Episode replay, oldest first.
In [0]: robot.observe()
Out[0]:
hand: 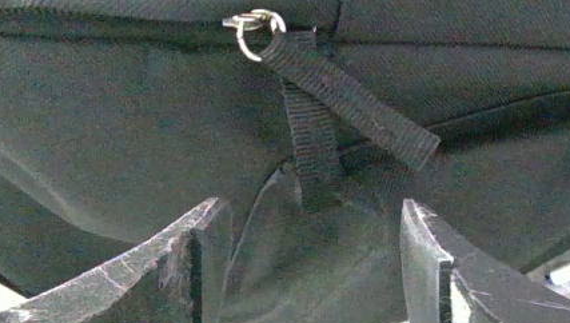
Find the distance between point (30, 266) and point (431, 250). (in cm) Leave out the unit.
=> 29.1
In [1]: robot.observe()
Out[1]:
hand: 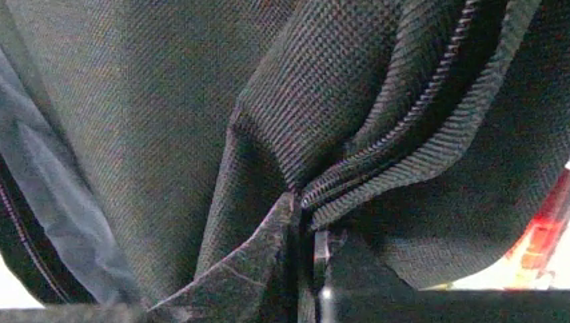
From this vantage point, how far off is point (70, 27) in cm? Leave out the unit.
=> 20.2
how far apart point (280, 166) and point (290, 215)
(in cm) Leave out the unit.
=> 1.5
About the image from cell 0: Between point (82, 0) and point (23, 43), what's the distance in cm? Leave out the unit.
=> 2.4
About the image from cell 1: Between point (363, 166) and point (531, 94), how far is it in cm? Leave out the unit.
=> 3.5
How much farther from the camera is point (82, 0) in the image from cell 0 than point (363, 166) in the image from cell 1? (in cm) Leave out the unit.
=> 4.6
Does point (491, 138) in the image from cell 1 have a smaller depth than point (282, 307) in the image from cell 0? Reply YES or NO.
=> YES
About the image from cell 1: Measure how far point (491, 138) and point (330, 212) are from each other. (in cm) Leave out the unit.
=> 3.6
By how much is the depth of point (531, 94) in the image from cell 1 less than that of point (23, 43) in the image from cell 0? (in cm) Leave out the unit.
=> 6.5
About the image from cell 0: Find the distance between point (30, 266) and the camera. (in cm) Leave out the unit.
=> 33.5
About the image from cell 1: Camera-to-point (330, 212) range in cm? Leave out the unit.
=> 12.0
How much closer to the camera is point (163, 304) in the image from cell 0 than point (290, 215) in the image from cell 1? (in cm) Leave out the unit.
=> 2.8
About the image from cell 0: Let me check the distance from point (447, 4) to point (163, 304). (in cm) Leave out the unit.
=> 11.4
